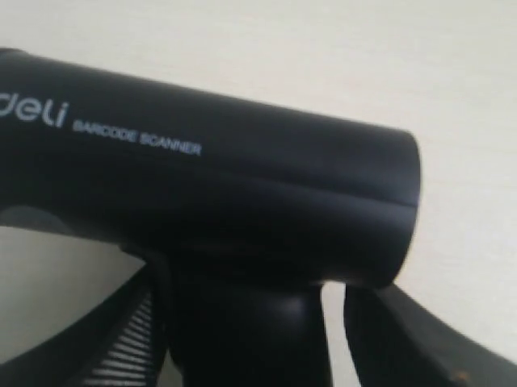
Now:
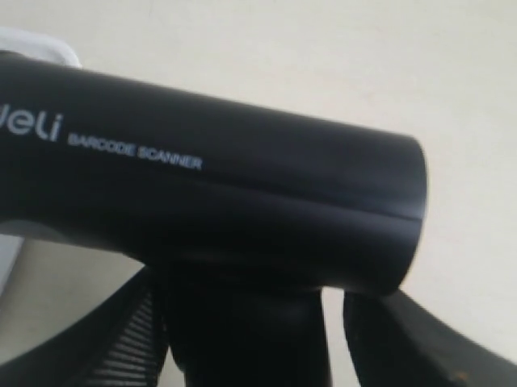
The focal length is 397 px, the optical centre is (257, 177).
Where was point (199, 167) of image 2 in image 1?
moved
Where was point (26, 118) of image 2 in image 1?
moved
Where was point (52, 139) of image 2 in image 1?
moved
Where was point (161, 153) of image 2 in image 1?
moved
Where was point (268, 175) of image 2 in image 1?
moved
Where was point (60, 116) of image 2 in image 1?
moved
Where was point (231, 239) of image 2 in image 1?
moved
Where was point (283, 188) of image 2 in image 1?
moved
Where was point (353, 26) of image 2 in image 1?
out of view
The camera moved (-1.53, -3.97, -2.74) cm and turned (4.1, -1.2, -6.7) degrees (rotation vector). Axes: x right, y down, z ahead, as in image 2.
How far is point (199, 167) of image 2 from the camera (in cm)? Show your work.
In image 1: it moved, so can't triangulate
Estimated depth ≈ 7.4 cm
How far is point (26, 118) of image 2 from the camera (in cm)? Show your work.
In image 1: it moved, so can't triangulate
Estimated depth ≈ 7.3 cm
